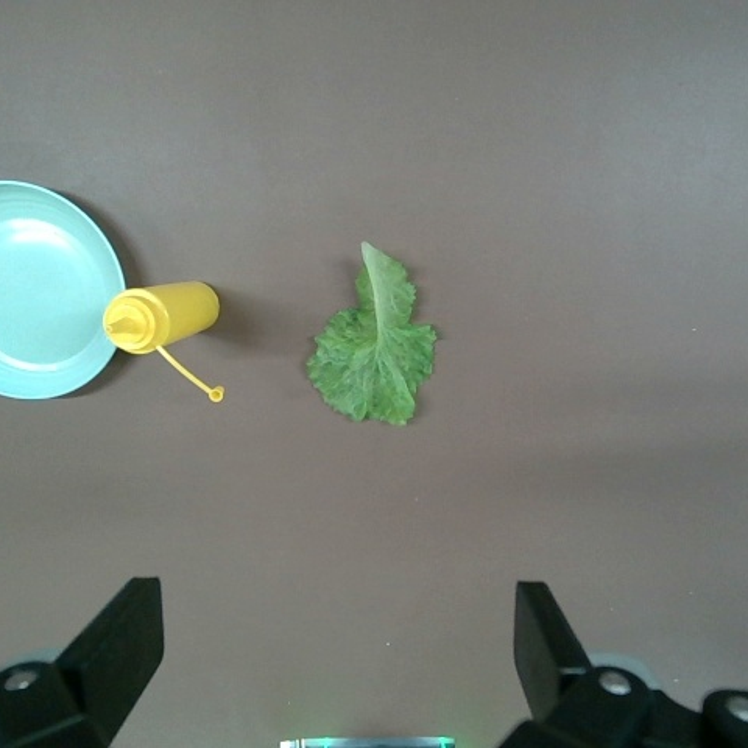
Operator: Suppose a caption reads 'the yellow squeeze bottle near (147,320) appears on the right side of the lettuce leaf'. Is the caption in error?
Robot: yes
Operator: Which direction should the lettuce leaf be nudged, right or left, to bring it sideways toward the yellow squeeze bottle near (147,320) in the picture?
Robot: left
